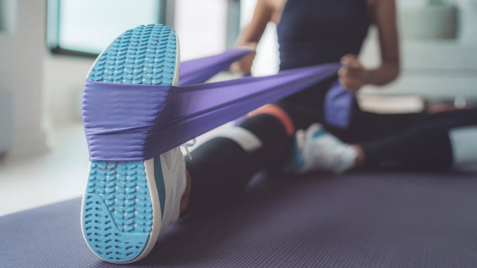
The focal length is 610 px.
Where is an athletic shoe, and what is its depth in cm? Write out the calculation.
Pixel: (142, 183)
Opposite edges: (123, 263), (146, 26)
Span in the image = sqrt((146 - 123)**2 + (263 - 26)**2) = 238 px
True span ~ 26.5 cm
Distance from the camera = focal length * true span / span in the image = 610 * 26.5 / 238 = 67.9 cm
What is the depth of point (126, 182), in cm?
68.0
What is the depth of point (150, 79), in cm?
68.2
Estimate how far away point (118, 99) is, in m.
0.677
